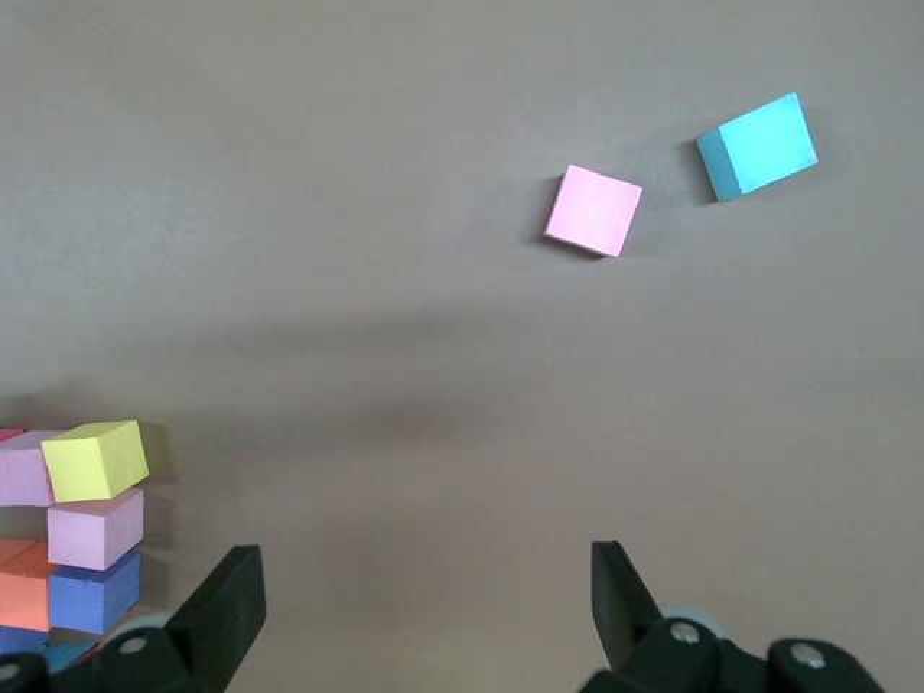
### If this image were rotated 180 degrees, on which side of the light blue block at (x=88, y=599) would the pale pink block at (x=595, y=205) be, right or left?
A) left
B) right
A) left

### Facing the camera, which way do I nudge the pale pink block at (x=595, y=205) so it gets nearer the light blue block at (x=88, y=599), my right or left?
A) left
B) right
B) right

